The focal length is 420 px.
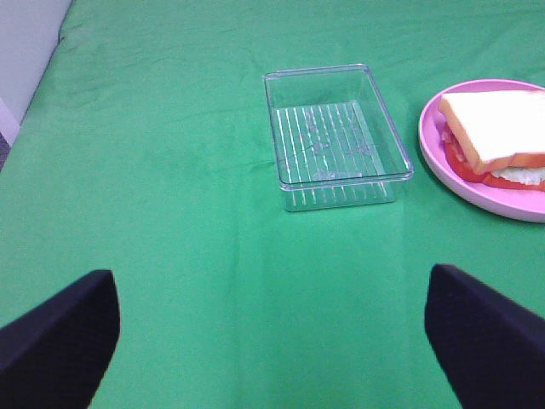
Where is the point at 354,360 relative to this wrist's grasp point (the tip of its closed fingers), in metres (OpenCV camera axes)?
(0.068, 0.111, 0.224)

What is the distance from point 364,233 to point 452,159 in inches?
5.37

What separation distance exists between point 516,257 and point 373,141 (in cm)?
19.3

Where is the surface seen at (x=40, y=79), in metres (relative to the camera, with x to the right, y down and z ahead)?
(-0.329, -0.152, 0.607)

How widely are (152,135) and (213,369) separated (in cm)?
29.9

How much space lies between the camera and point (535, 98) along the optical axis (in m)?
0.468

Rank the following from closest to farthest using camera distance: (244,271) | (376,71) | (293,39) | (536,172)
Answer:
(244,271) < (536,172) < (376,71) < (293,39)

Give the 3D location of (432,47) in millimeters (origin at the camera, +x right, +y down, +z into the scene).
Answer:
(244, -209, 640)

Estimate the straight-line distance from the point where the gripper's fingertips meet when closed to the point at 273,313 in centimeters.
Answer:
26.4

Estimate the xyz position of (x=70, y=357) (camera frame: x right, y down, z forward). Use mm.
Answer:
(-44, 38, 94)

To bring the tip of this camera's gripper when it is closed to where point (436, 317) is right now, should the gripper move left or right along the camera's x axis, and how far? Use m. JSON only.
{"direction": "right", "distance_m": 0.045}

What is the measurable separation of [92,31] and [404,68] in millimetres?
496

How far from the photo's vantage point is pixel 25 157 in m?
0.506

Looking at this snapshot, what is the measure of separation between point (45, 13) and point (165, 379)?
576mm

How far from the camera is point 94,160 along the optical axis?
1.642ft

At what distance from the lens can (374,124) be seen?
0.506 metres

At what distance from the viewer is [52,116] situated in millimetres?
554

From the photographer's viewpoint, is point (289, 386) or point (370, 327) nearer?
point (289, 386)

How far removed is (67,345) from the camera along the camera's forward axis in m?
0.093

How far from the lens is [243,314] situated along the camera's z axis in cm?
37.2

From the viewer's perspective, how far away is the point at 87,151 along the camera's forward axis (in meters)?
0.510

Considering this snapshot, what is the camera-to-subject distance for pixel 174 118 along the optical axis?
1.793 ft

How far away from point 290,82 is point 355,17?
254 mm

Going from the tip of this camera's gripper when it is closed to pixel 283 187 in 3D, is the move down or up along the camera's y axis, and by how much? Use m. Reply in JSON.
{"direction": "up", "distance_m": 0.031}

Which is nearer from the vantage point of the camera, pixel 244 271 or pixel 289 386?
pixel 289 386

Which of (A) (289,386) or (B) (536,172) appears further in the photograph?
(B) (536,172)

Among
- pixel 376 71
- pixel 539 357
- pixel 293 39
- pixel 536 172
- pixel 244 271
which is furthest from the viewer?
pixel 293 39
